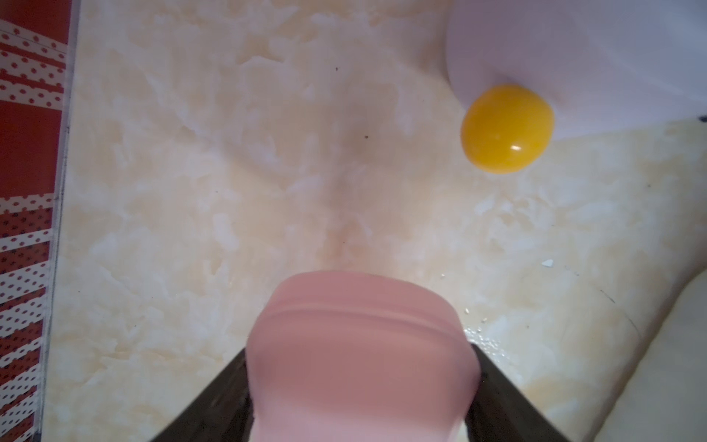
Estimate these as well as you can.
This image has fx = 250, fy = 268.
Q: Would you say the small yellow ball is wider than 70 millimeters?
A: no
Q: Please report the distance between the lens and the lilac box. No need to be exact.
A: 64 millimeters
